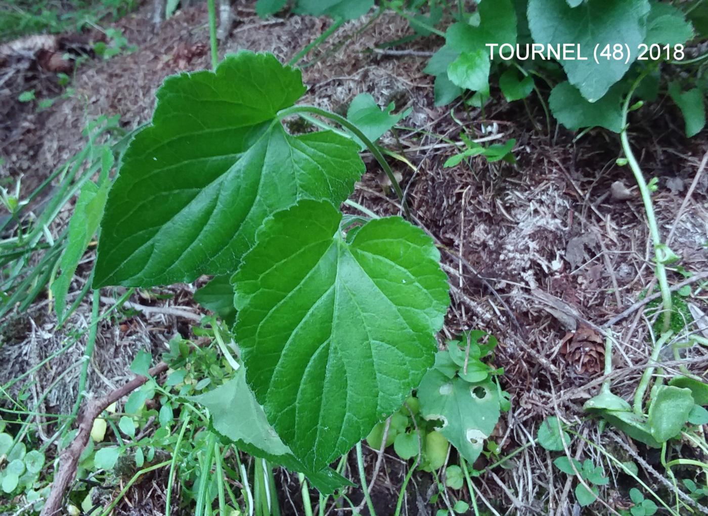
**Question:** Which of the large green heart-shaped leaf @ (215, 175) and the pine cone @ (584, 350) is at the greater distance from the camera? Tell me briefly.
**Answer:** That's the pine cone.

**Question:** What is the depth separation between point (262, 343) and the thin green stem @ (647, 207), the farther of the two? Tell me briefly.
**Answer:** Close to 0.077 metres.

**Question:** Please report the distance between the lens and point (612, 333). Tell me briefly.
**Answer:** The depth is 0.265 metres.

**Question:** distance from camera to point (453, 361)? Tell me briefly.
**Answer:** Maybe 0.265 metres.

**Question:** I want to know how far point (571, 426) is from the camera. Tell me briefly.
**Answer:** Around 0.254 metres.

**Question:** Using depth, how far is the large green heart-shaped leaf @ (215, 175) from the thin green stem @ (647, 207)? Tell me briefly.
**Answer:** Close to 0.224 metres.

